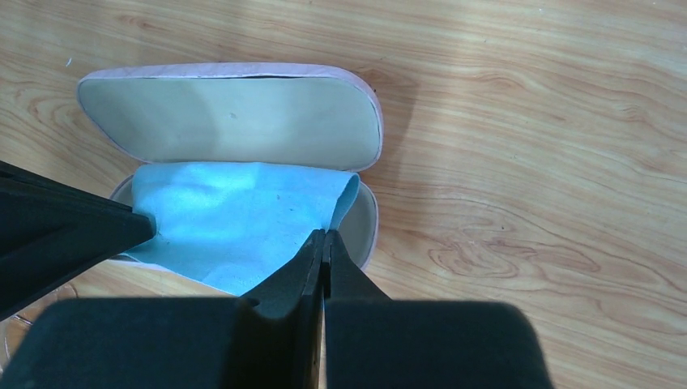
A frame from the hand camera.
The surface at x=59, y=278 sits sixteen centimetres from the camera.
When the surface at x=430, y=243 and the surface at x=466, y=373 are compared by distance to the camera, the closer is the surface at x=466, y=373.
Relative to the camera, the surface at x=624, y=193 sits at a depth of sixteen centimetres.
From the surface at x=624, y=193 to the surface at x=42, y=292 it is twenty-seven centimetres.
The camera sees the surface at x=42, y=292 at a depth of fifteen centimetres.
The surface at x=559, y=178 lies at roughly seventeen centimetres from the camera.
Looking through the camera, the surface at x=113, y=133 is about twenty centimetres away.
